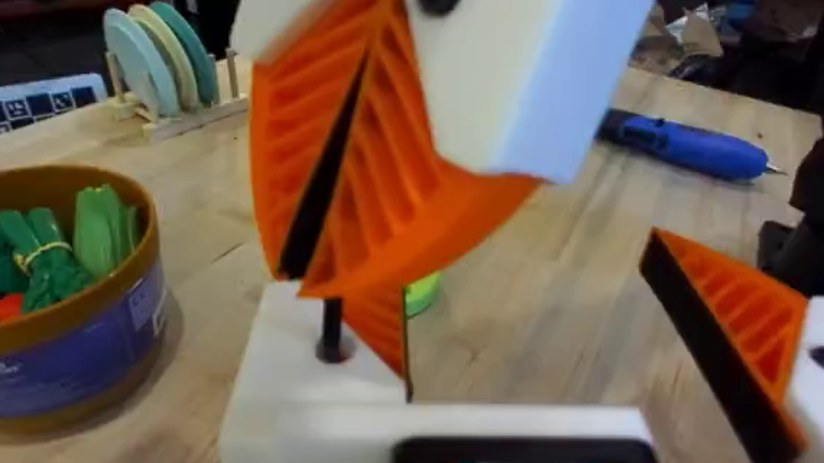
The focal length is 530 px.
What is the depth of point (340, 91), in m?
0.139
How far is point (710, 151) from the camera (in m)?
0.585
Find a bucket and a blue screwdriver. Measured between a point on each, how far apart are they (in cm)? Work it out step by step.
Bucket: pixel (42, 366), depth ≈ 25.1 cm
Blue screwdriver: pixel (714, 154), depth ≈ 58.5 cm
Difference across the image ≈ 53.7 cm
Depth difference = 58.5 − 25.1 = 33.4 cm
Straight-line distance = √(difference across the image² + depth difference²) = √(53.7² + 33.4²) = 63.2 cm
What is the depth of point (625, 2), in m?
0.099
